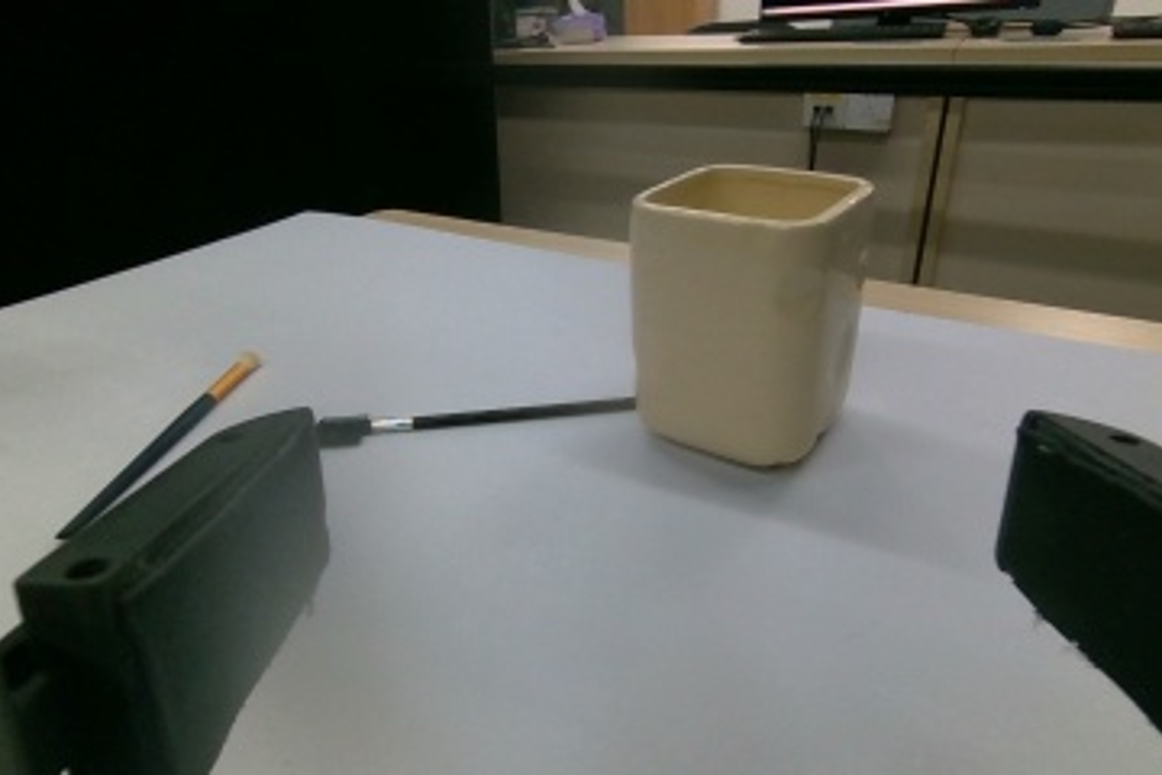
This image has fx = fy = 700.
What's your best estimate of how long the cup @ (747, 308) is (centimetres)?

From one end to the other, the cup @ (747, 308) is roughly 13.6 cm.

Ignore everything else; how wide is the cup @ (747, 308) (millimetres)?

The true width of the cup @ (747, 308) is 95 mm.

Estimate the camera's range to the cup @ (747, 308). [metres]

The camera is separated from the cup @ (747, 308) by 0.263 m.

